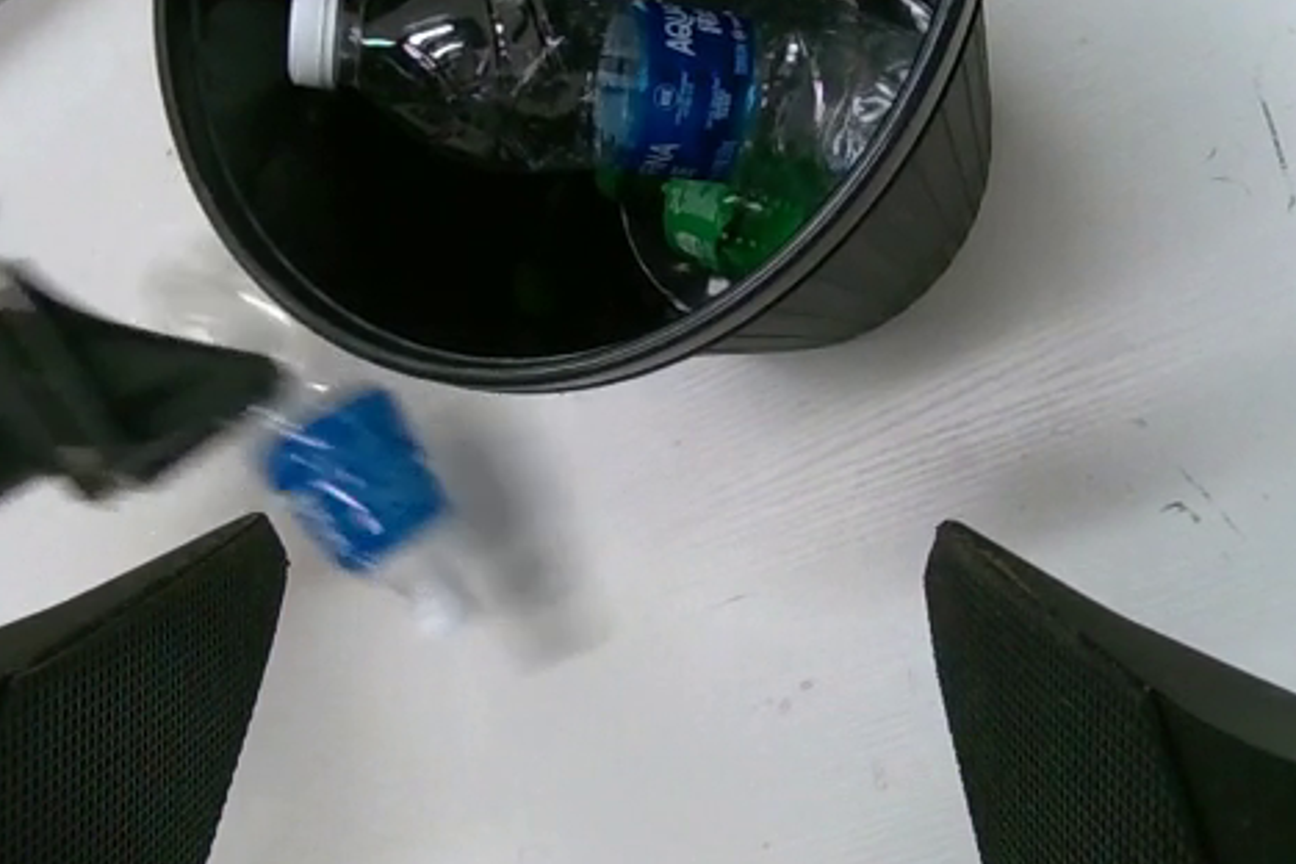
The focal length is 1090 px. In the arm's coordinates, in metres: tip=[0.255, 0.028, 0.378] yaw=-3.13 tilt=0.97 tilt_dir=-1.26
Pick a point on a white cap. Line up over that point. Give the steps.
White cap: pixel (317, 6)
Where the gripper would land: (958, 471)
Offset right in the picture ~ -0.162 m
Offset up in the picture ~ 0.147 m
Picture right, in the arm's axes = (cos(yaw), sin(yaw)) = (cos(-3.13), sin(-3.13)) = (-1.000, -0.012)
Picture up, in the arm's axes = (-sin(yaw), cos(yaw)) = (0.012, -1.000)
Move = offset right * picture right + offset up * picture up = -0.162 * (-1.000, -0.012) + 0.147 * (0.012, -1.000) = (0.164, -0.145) m
Target = tip + move = (0.255, 0.028) + (0.164, -0.145) = (0.419, -0.117) m
Length of the move = sqrt(0.164**2 + (-0.145)**2) = 0.219 m
Lined up already (within 0.02 m)? 0.219 >= 0.02, so no
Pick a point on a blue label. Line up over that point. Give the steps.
Blue label: pixel (690, 112)
Where the gripper would land: (958, 471)
Offset right in the picture ~ -0.061 m
Offset up in the picture ~ 0.119 m
Picture right, in the arm's axes = (cos(yaw), sin(yaw)) = (cos(-3.13), sin(-3.13)) = (-1.000, -0.012)
Picture up, in the arm's axes = (-sin(yaw), cos(yaw)) = (0.012, -1.000)
Move = offset right * picture right + offset up * picture up = -0.061 * (-1.000, -0.012) + 0.119 * (0.012, -1.000) = (0.062, -0.118) m
Target = tip + move = (0.255, 0.028) + (0.062, -0.118) = (0.317, -0.090) m
Length of the move = sqrt(0.062**2 + (-0.118)**2) = 0.133 m
Lined up already (within 0.02 m)? 0.133 >= 0.02, so no
